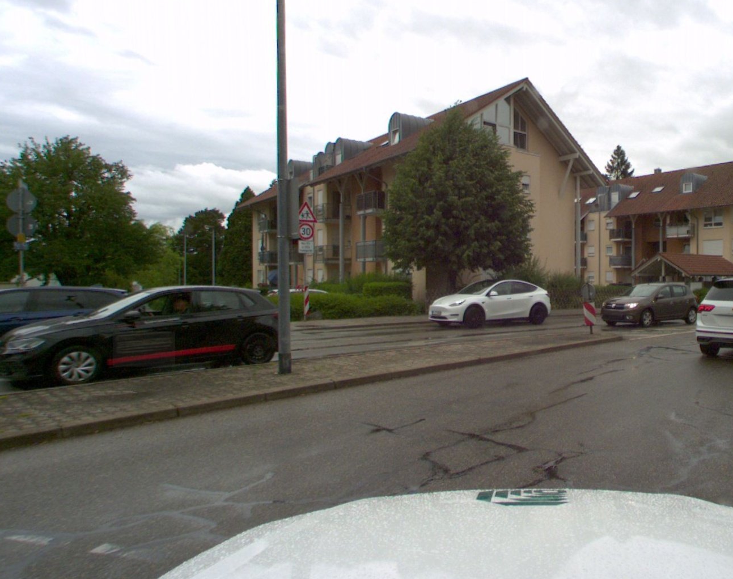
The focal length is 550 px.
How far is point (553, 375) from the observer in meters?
8.18

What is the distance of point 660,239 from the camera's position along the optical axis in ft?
163

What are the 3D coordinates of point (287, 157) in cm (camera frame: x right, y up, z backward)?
(-105, 195, -879)

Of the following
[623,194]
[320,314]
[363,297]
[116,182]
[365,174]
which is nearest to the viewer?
[320,314]

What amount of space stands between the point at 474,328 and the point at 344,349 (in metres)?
6.42

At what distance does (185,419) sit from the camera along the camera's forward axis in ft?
21.4

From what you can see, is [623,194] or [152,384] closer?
[152,384]

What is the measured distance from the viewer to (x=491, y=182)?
23.4 meters

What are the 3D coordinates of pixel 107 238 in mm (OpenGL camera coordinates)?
(-16493, 3479, -43138)

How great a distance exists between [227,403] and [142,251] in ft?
119

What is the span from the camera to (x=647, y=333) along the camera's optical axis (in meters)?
14.5

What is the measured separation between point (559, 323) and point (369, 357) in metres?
11.3

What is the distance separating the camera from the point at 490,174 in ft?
76.2

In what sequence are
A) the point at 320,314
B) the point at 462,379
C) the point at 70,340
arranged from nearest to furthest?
the point at 462,379
the point at 70,340
the point at 320,314

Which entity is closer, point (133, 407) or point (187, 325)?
point (133, 407)

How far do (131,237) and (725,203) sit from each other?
44.6 m

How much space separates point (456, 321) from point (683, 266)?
2314cm

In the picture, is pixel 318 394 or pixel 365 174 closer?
pixel 318 394

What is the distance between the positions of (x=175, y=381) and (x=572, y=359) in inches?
254

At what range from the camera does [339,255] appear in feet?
140

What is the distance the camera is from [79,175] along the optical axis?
39.9 m

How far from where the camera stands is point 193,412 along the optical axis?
680 centimetres

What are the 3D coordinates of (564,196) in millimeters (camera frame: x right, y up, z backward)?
(12942, 6023, -33849)
